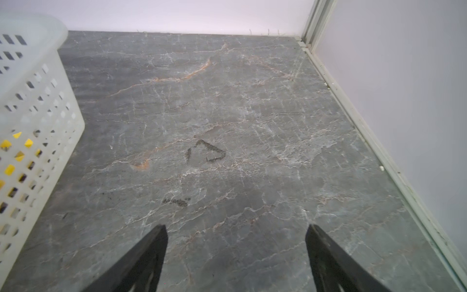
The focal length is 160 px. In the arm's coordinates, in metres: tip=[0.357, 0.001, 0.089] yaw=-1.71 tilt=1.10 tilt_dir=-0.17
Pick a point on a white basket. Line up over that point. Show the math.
White basket: pixel (41, 118)
Going straight down, the gripper lands at: (228, 247)
Error right in the image ≈ -0.171 m
Error up in the image ≈ 0.087 m
Image right, in the arm's axes = (cos(yaw), sin(yaw)) = (cos(-1.71), sin(-1.71)) = (-0.139, -0.990)
Image up, in the arm's axes = (-sin(yaw), cos(yaw)) = (0.990, -0.139)
Move = error right × image right + error up × image up = -0.171 × (-0.139, -0.990) + 0.087 × (0.990, -0.139) = (0.110, 0.157) m
New position = tip + move = (0.357, 0.001) + (0.110, 0.157) = (0.467, 0.158) m
Length of the move = √(0.110² + 0.157²) = 0.192 m
Lined up to begin with (within 0.02 m)? 0.192 ≥ 0.02, so no
